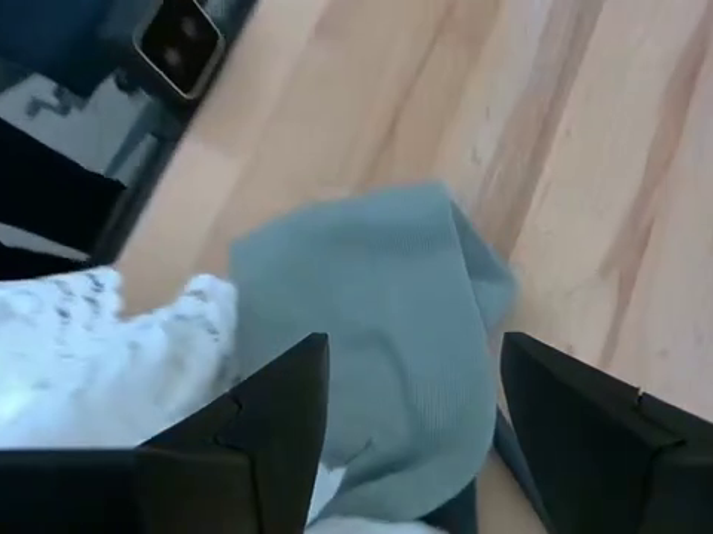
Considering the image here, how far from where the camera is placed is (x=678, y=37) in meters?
0.208

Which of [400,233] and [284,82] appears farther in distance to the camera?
[284,82]

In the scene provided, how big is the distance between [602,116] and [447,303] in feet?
0.368

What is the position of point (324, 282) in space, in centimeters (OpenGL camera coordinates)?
(-1.2, -0.6, -18.1)

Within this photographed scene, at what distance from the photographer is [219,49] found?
0.265 metres

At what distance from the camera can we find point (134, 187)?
10.35 inches

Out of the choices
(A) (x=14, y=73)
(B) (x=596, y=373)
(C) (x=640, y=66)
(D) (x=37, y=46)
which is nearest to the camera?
(B) (x=596, y=373)

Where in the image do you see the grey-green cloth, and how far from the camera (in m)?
[381, 341], 0.175 m

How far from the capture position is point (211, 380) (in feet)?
0.509

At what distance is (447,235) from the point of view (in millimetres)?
183

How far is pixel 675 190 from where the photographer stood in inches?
7.44

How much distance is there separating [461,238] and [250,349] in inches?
3.55

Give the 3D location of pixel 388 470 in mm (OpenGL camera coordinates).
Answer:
(11, -69, -161)

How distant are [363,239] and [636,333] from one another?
109mm

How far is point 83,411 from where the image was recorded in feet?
0.408

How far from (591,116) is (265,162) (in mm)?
155

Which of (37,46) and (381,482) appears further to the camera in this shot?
(37,46)

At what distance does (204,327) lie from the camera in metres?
0.157
